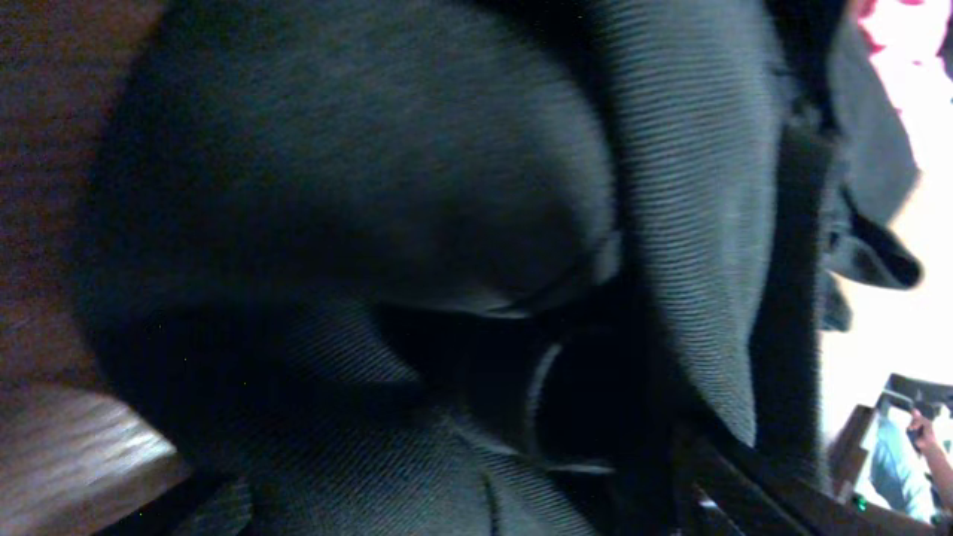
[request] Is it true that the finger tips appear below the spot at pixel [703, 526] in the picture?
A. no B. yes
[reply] A
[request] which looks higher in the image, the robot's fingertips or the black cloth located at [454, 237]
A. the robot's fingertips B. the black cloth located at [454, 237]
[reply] B
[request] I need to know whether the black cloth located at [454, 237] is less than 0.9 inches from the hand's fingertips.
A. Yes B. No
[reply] B
